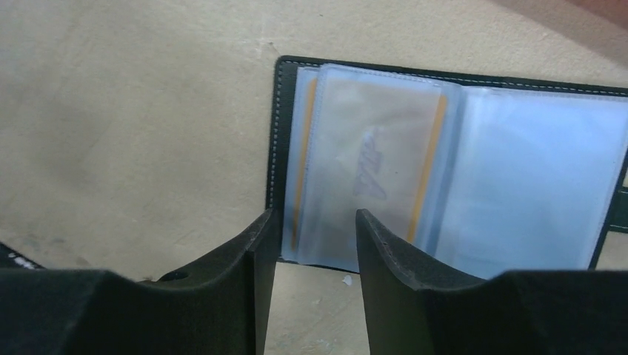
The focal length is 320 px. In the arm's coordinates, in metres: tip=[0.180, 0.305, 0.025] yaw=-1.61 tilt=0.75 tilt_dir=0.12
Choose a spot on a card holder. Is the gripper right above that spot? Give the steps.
Card holder: pixel (289, 63)
Where the gripper would land: (319, 210)
Gap right in the image ≈ -0.015 m
Gap up in the image ≈ 0.069 m
Image right, in the arm's axes = (cos(yaw), sin(yaw)) = (cos(-1.61), sin(-1.61)) = (-0.039, -0.999)
Image up, in the arm's axes = (-sin(yaw), cos(yaw)) = (0.999, -0.039)
Move = gap right × image right + gap up × image up = -0.015 × (-0.039, -0.999) + 0.069 × (0.999, -0.039) = (0.070, 0.012) m
Goal = tip + move = (0.180, 0.305) + (0.070, 0.012) = (0.250, 0.317) m
Length of the move = √(0.070² + 0.012²) = 0.071 m
Lined up (within 0.02 m)? 0.071 ≥ 0.02, so no
